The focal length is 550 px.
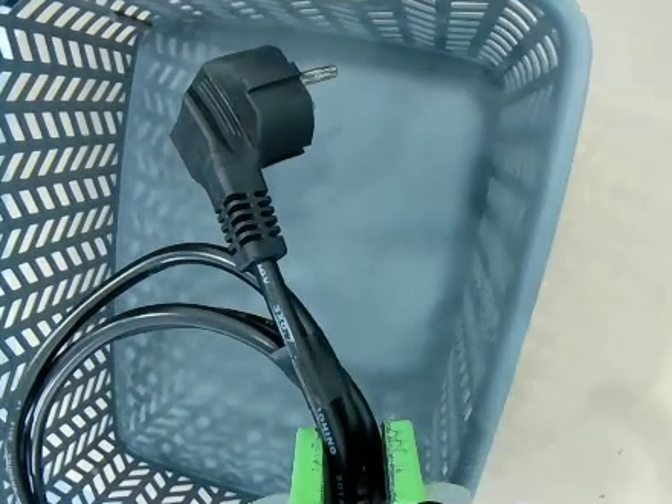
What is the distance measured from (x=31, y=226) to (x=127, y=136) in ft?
0.28

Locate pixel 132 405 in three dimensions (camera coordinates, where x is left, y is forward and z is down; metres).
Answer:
(0.136, 0.338, 0.099)

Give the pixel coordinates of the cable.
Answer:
[303,368]

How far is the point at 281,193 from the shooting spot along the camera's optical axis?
28.9 cm

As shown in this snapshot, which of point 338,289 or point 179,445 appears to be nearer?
point 338,289

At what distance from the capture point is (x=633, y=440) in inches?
11.24

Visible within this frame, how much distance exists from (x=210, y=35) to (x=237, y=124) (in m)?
0.16

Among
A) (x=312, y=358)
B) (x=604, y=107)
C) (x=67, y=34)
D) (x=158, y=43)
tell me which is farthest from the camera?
(x=158, y=43)

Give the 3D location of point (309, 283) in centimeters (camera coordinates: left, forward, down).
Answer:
(1.4, 29.7, 1.7)

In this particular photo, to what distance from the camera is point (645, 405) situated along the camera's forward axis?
0.917ft

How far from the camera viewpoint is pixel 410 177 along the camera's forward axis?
0.27 metres

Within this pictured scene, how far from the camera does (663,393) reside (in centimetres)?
27.5

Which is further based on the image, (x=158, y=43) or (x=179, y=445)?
(x=179, y=445)

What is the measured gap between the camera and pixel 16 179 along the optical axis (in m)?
0.22

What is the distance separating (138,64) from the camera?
0.936 ft

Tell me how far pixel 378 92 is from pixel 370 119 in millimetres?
14

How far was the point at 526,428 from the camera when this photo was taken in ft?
0.97

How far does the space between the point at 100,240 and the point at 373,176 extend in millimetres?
158
